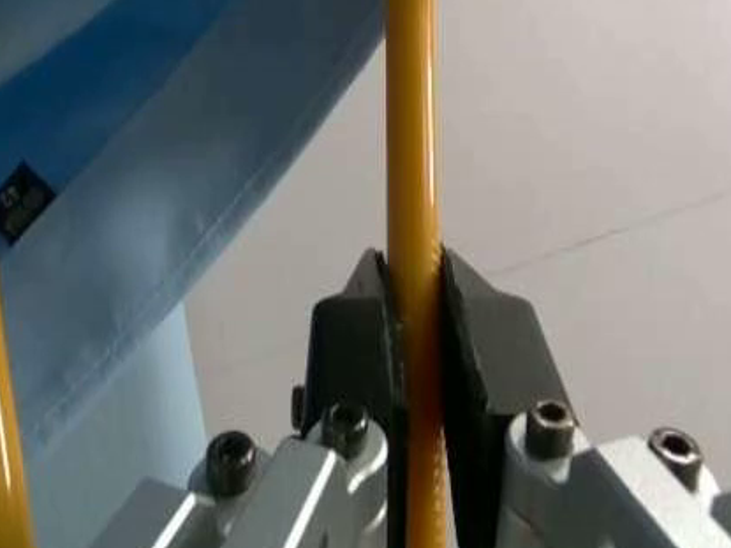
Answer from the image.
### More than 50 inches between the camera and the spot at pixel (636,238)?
No.

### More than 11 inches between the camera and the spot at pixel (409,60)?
No.

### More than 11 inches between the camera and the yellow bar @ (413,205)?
No.

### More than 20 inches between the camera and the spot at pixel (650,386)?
Yes.

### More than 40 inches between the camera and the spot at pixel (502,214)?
No.

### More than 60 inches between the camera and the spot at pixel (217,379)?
No.

